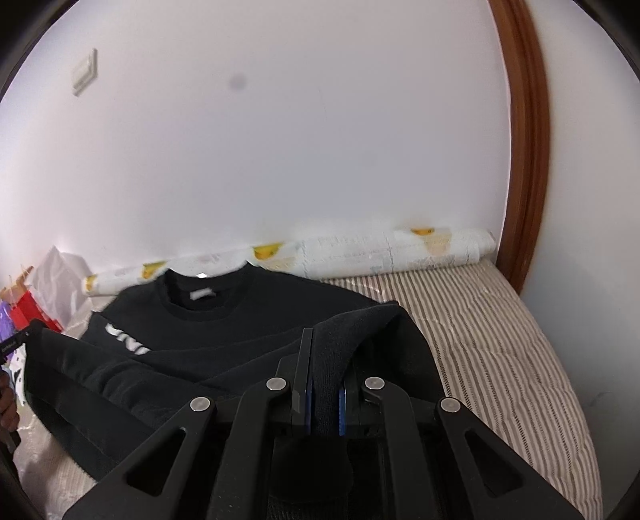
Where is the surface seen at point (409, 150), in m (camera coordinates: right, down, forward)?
(0.119, -0.173, 0.315)

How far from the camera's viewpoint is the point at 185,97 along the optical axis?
0.258 meters

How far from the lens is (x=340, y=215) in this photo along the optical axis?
373 mm

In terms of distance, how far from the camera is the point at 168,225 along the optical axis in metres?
0.376

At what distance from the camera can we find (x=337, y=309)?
0.298 metres

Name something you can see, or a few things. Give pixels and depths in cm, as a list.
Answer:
- sweatshirt [208, 324]: 30.6 cm
- striped mattress [499, 340]: 23.9 cm

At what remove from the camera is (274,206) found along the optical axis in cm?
36.4

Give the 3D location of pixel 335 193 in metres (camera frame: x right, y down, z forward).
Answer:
(0.015, -0.114, 0.353)

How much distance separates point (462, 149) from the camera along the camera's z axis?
12.07 inches

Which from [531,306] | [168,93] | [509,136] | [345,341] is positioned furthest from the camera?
[531,306]

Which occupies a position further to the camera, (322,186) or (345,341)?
(322,186)

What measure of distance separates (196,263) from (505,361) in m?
0.474

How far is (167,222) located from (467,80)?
538mm

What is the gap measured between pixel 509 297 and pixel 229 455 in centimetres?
37.8

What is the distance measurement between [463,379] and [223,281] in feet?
1.113

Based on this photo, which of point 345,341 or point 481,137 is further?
point 481,137

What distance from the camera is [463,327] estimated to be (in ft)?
0.875

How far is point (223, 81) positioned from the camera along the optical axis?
0.829ft
